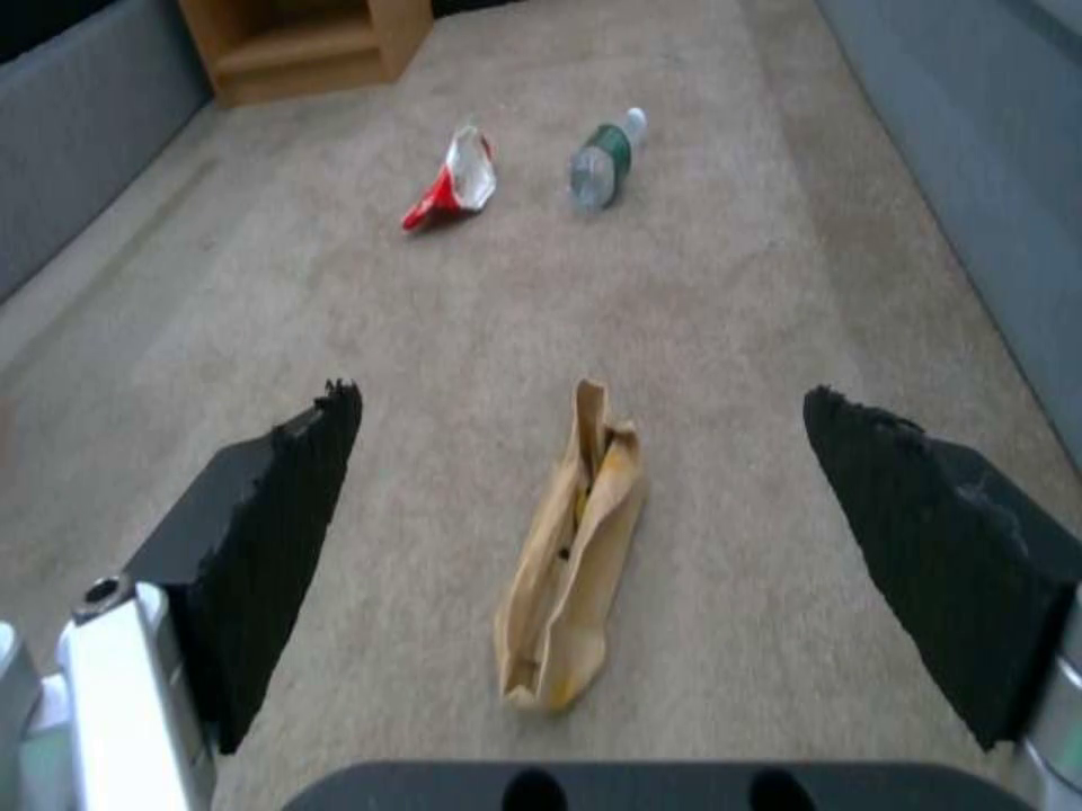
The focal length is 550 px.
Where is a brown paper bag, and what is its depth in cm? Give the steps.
Position in the image: (595, 502)
Edge pixels: (527, 537), (623, 561)
Size in the image = √((623 - 527)² + (561 - 537)²) = 99 px
Real size ≈ 7.1 cm
Depth = focal length × real size / size in the image = 550 × 7.1 / 99 = 39.4 cm
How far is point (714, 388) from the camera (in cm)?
48.2
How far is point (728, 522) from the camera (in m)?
0.403
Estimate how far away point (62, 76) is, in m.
0.886
